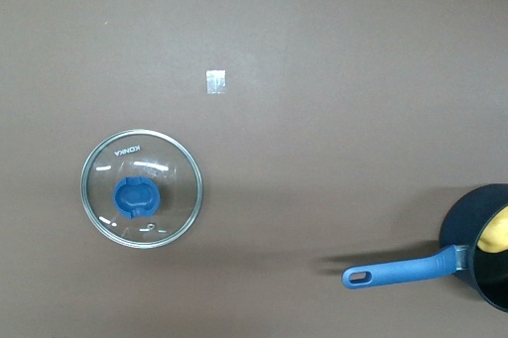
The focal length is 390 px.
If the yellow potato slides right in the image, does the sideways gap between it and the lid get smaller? No
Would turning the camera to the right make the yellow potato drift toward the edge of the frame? No
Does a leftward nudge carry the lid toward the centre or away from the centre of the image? Away from the centre
